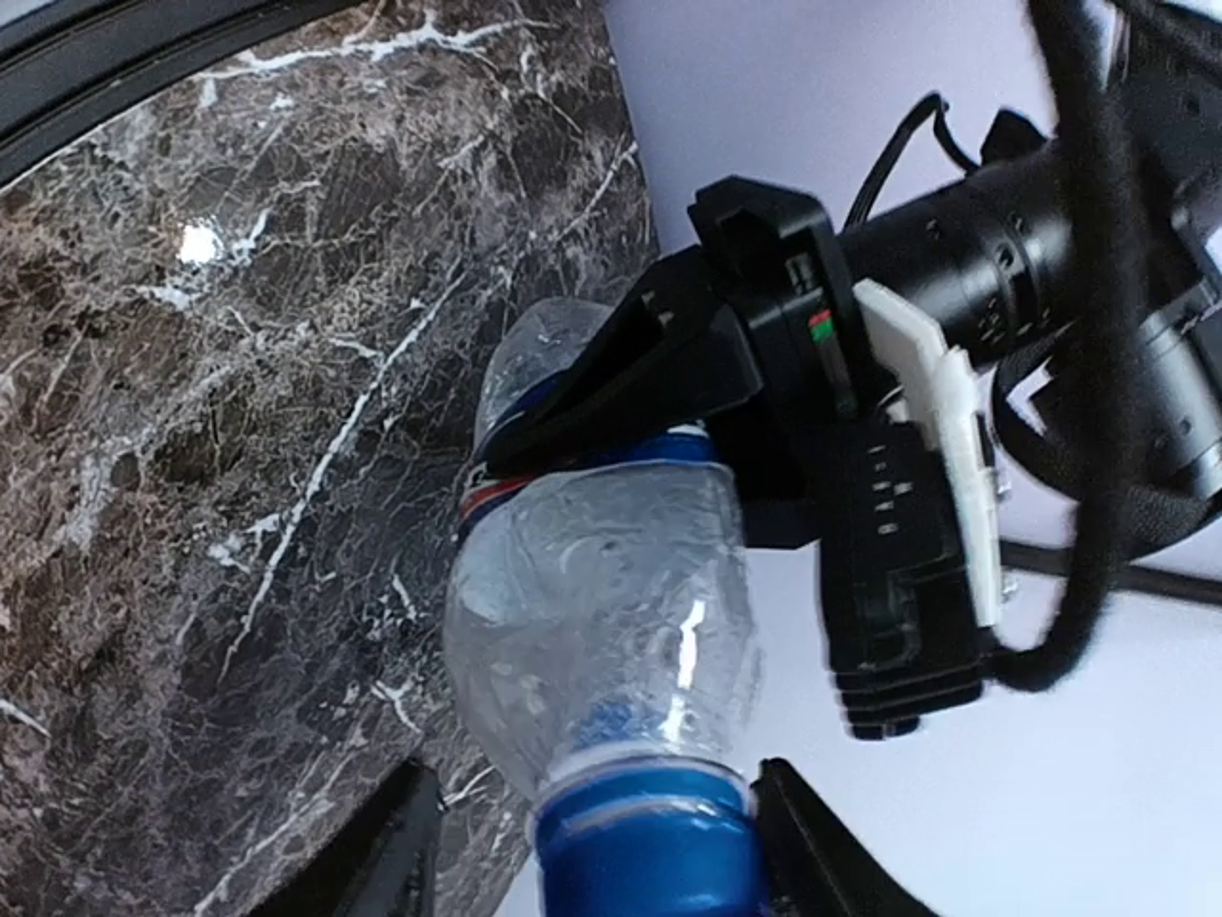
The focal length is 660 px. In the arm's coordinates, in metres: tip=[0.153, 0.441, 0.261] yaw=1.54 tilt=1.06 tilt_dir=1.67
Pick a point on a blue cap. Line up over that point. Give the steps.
Blue cap: at (652, 839)
Where the gripper would land: (70, 493)
Error right in the picture ~ -0.015 m (as if seen from straight overhead; perspective puts the point's pixel right of the landing spot)
Error up in the picture ~ 0.016 m (as if seen from straight overhead; perspective puts the point's pixel below the landing spot)
Picture right, in the arm's axes = (cos(yaw), sin(yaw)) = (cos(1.54), sin(1.54)) = (0.031, 1.000)
Picture up, in the arm's axes = (-sin(yaw), cos(yaw)) = (-1.000, 0.031)
Move = error right * picture right + error up * picture up = -0.015 * (0.031, 1.000) + 0.016 * (-1.000, 0.031) = (-0.016, -0.015) m
Goal = tip + move = (0.153, 0.441) + (-0.016, -0.015) = (0.137, 0.426) m
Length of the move = sqrt((-0.016)**2 + (-0.015)**2) = 0.022 m
Already lined up (within 0.02 m)? 0.022 >= 0.02, so no
